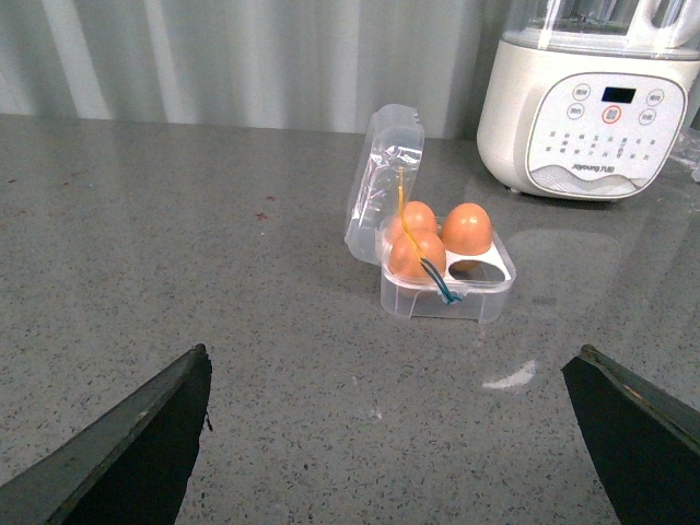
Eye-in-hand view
<question>In image terms, is the smooth orange-brown egg near (467, 235) left of the end effector? (yes/no)</question>
<answer>No</answer>
<question>Along the gripper's pointing direction, how far is the fingertip plane from the smooth orange-brown egg near (467, 235), in centimeters? A rough figure will do. Leave out the unit.</question>
<answer>24</answer>
